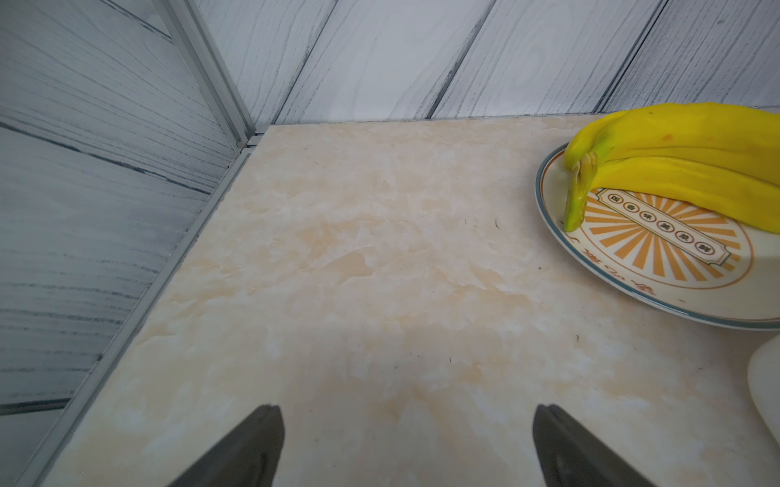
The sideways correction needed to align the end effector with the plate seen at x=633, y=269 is 173 millimeters to the right.
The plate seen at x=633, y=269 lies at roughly 199 millimeters from the camera.
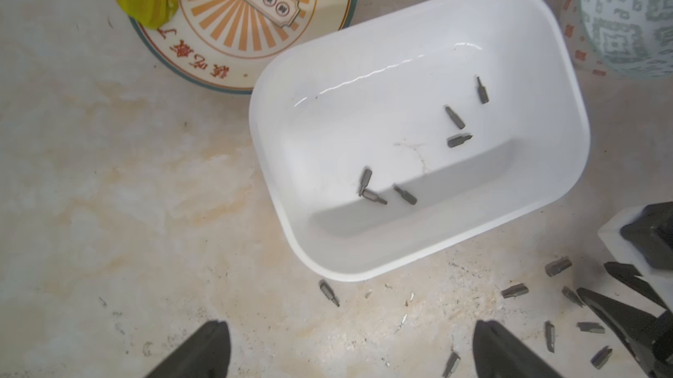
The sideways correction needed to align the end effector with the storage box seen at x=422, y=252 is 58 millimeters to the right.
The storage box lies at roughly 198 millimeters from the camera.
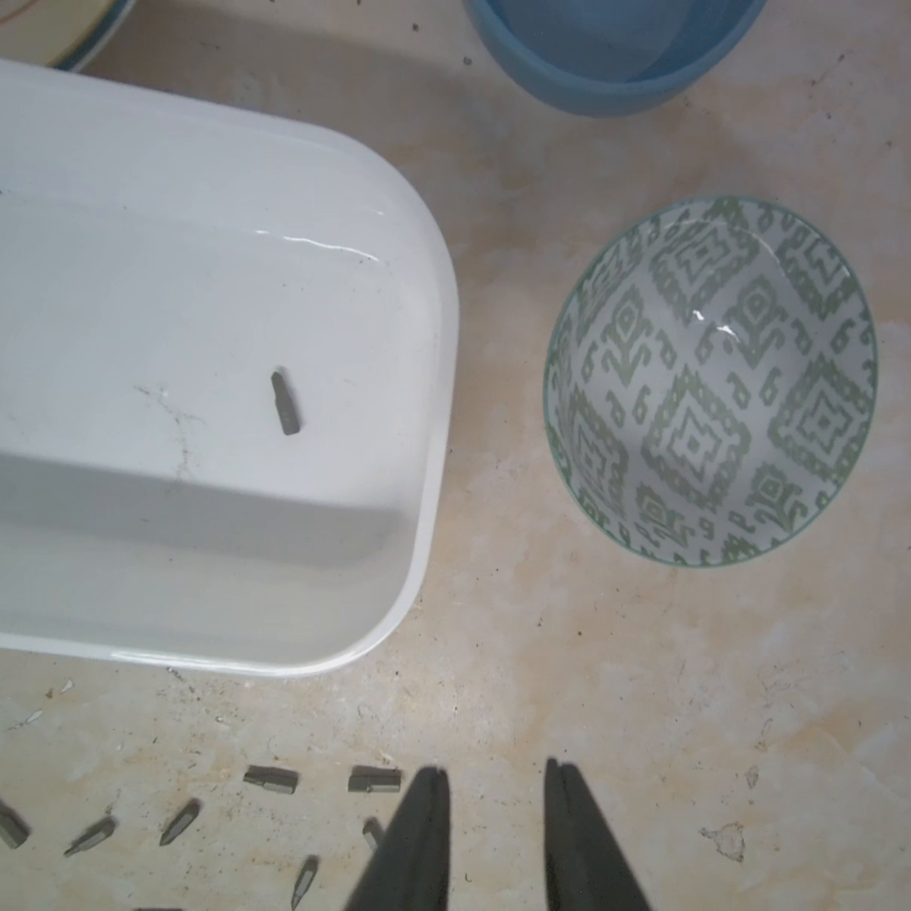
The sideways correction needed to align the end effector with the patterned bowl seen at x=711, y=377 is 86 millimeters to the right.
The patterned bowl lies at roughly 224 millimeters from the camera.
